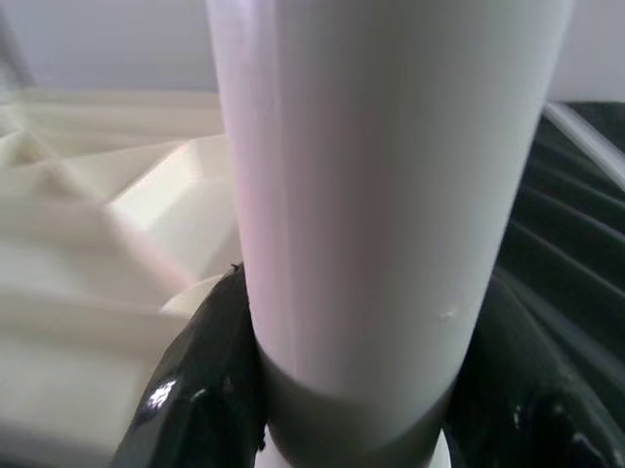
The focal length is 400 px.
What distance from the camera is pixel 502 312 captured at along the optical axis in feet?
0.198

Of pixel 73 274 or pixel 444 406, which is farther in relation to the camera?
pixel 73 274

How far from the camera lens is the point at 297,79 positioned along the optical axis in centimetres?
4.7

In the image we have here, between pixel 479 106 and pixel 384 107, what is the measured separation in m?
0.012

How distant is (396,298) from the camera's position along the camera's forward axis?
51 mm

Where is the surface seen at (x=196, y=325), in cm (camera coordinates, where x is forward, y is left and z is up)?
(6.4, 1.8, -1.6)

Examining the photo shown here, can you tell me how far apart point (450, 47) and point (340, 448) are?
59 mm

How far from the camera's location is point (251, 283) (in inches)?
2.32

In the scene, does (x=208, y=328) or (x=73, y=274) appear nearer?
(x=208, y=328)

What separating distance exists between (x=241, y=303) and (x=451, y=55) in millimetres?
47

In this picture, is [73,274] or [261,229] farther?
[73,274]

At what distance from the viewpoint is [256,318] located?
0.061 meters

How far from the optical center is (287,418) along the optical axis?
64 mm

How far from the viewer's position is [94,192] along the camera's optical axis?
0.803ft

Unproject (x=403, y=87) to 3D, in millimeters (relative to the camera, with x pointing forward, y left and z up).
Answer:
(45, -11, 16)

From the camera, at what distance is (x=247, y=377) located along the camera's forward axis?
5.9 centimetres

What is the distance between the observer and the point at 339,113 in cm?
4.7

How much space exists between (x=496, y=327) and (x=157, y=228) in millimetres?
191

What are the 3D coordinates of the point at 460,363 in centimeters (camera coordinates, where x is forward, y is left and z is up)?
(6.1, -2.3, -2.1)

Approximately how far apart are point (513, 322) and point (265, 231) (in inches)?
1.54
